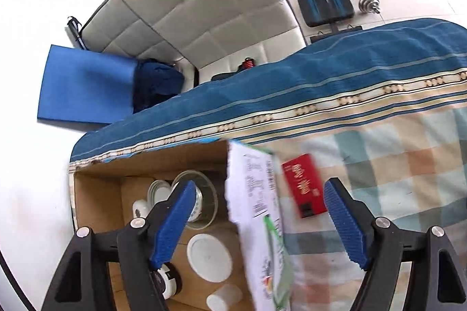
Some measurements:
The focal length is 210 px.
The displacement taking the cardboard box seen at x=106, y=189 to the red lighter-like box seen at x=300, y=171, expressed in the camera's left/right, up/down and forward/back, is 33.7 centimeters right, 7.3 centimeters up and 8.4 centimeters back.
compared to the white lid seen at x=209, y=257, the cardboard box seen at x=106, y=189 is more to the left in this shot.
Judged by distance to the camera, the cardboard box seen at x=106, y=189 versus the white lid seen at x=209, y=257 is farther.
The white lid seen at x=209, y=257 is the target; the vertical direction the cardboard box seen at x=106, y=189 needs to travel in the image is down.
